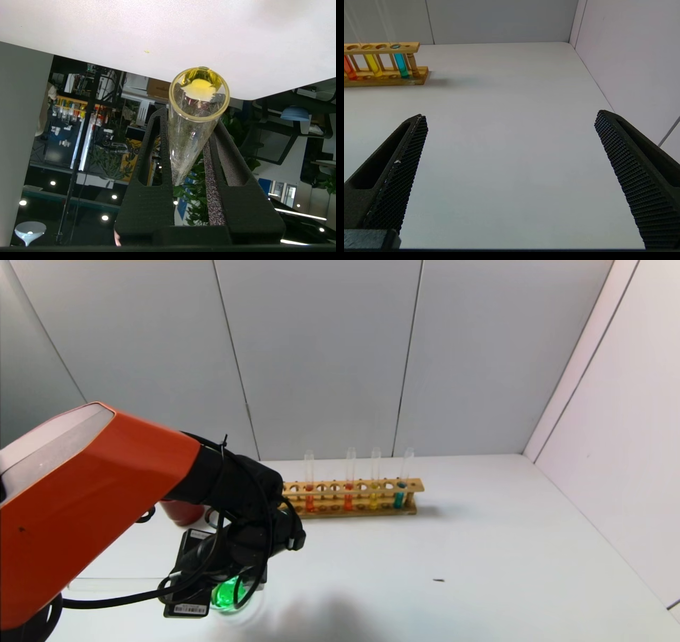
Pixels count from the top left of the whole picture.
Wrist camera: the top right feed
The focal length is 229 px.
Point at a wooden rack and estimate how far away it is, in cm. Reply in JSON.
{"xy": [345, 81], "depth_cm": 51.1}
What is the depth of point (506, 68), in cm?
60.6
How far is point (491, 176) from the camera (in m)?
0.319
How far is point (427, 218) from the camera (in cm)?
25.0
